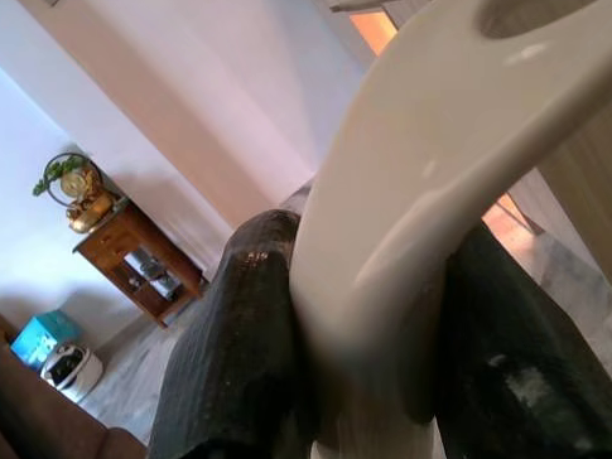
Find the distance between point column 317, row 452 and the camera. I need it in cm. Roughly is fine.
8 cm

Less than 14 cm from the camera: is that where point column 406, row 452 is? Reply YES or NO.
YES

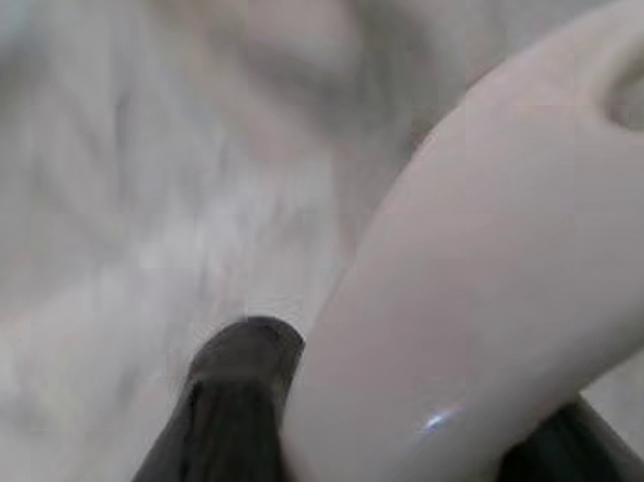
Find the distance between point column 175, row 123 and the camera. I need it in cm. Roughly is fine.
74 cm

Less than 200 cm from the camera: is that where point column 240, row 146 is? Reply YES or NO.
YES

